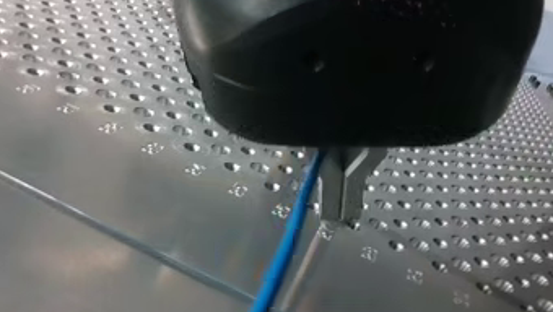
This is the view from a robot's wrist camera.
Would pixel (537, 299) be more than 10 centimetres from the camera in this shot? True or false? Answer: true
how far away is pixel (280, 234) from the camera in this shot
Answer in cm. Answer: 18.9 centimetres
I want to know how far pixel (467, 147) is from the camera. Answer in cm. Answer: 35.8 centimetres
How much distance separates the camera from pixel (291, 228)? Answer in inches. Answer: 7.4 inches
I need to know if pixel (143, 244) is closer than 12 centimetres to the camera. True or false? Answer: false
